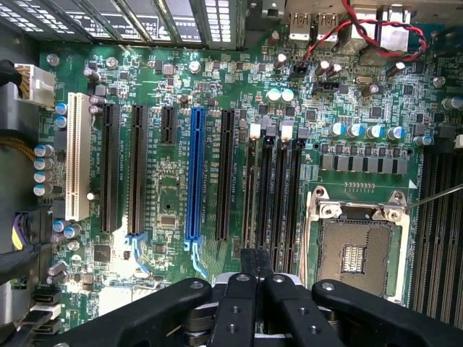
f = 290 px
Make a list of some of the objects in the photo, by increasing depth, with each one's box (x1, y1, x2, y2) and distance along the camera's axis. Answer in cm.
1. white power connector: [14, 64, 56, 107]; 18.0 cm
2. white PCI slot: [65, 93, 92, 220]; 18.5 cm
3. silver capacitor: [315, 60, 330, 77]; 18.5 cm
4. black memory slot: [284, 140, 305, 273]; 18.7 cm
5. silver capacitor: [83, 67, 101, 82]; 18.8 cm
6. silver capacitor: [89, 95, 107, 106]; 18.8 cm
7. black expansion slot: [128, 106, 148, 235]; 19.0 cm
8. black expansion slot: [99, 104, 119, 233]; 19.2 cm
9. black expansion slot: [216, 110, 235, 241]; 19.2 cm
10. silver capacitor: [34, 145, 54, 158]; 19.2 cm
11. silver capacitor: [33, 171, 53, 184]; 19.2 cm
12. black expansion slot: [160, 106, 177, 145]; 19.3 cm
13. silver capacitor: [46, 272, 67, 285]; 19.5 cm
14. silver capacitor: [64, 224, 82, 239]; 19.6 cm
15. blue expansion slot: [184, 107, 206, 277]; 19.7 cm
16. green motherboard: [41, 40, 461, 330]; 19.7 cm
17. black memory slot: [256, 137, 274, 249]; 19.8 cm
18. black memory slot: [271, 140, 288, 271]; 19.9 cm
19. silver capacitor: [48, 261, 67, 276]; 20.1 cm
20. black memory slot: [242, 140, 258, 249]; 20.1 cm

